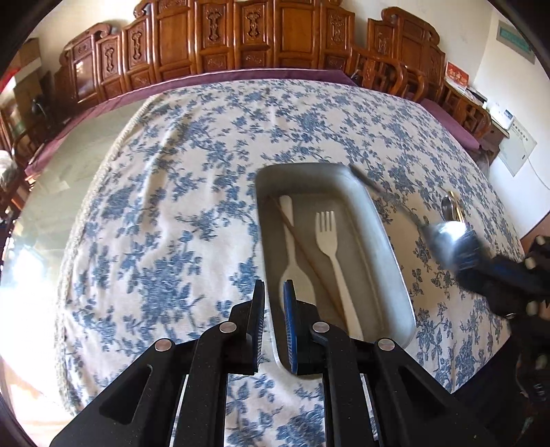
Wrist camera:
How far into the scene is pixel (x=338, y=308), counting from the camera?
=> 20.0 cm
Checking: how far is the white fork located at (x=332, y=248) from the grey tray located at (x=382, y=234)?
=> 6.1 cm
What's the camera's distance to the grey tray located at (x=382, y=234)?
=> 19.3 cm
distance from camera to pixel (x=97, y=272)?
=> 20.1 cm
What's the depth to the white fork located at (x=332, y=248)?
=> 23.4 cm
Please tell me the depth of pixel (x=374, y=160) as seen from the camera.
=> 32.9 cm
Looking at this photo, is pixel (x=431, y=178) or pixel (x=402, y=337) farther from where the picture was taken?
=> Pixel (x=431, y=178)
What's the depth to pixel (x=361, y=169)?
=> 31.1 cm
